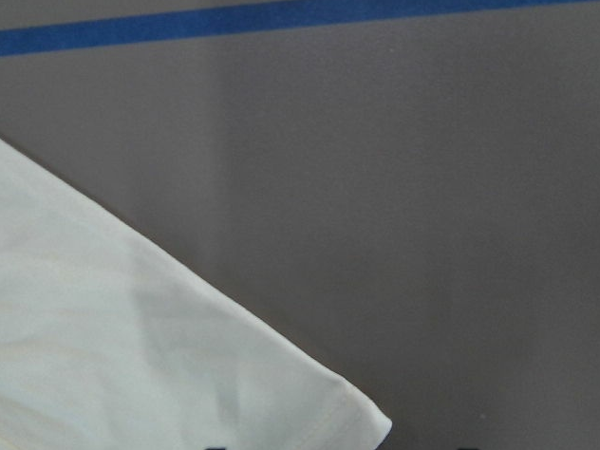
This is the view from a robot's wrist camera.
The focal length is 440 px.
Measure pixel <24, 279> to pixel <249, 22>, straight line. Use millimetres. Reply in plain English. From pixel <24, 279> to pixel <249, 22> it is 135 mm.
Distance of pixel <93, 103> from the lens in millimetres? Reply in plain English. From the look of it, pixel <93, 103> is 171 mm from the camera.
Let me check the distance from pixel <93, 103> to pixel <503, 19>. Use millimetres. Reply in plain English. The real-world distance between pixel <93, 103> and pixel <503, 19> is approximately 155 mm.
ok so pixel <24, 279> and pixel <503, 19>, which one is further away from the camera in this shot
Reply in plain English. Of the pair pixel <24, 279> and pixel <503, 19>, the one farther out is pixel <24, 279>.
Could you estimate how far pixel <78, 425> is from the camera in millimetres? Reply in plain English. The distance between the lens and pixel <78, 425> is 179 mm.
